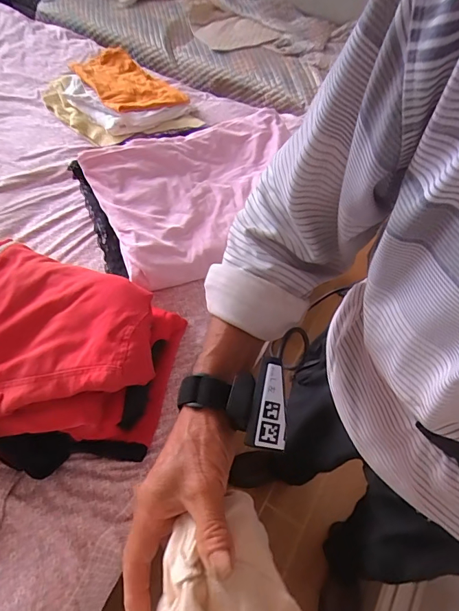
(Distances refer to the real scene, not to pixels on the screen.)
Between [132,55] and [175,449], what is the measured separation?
1719mm

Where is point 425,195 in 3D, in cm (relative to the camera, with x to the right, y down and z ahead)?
(11.2, -6.3, 23.1)

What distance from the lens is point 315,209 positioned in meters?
0.339

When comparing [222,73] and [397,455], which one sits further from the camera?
[222,73]

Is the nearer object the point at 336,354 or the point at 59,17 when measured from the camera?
the point at 336,354

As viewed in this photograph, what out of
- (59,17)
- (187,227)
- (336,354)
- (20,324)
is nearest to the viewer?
(336,354)

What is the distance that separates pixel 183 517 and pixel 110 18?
1712 millimetres

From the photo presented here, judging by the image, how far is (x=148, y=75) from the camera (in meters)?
1.109

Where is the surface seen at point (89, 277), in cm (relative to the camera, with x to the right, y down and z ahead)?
(-23.4, -4.8, 67.8)

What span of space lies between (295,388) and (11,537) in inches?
19.00

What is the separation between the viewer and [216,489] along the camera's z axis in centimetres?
28.8

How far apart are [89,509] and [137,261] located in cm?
42.9

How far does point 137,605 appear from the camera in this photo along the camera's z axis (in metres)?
0.287

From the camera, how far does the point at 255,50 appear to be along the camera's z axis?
1.538m

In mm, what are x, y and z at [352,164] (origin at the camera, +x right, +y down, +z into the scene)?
(81, -92, 265)

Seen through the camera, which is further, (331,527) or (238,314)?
(331,527)

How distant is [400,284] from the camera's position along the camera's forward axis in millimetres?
289

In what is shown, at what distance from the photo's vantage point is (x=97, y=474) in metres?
0.672

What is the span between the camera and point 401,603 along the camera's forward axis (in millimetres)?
964

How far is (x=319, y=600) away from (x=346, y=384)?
3.121 ft

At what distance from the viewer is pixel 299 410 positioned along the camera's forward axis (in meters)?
0.590

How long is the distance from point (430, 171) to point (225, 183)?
29.04 inches

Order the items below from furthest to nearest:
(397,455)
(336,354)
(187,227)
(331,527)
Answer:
(331,527)
(187,227)
(336,354)
(397,455)
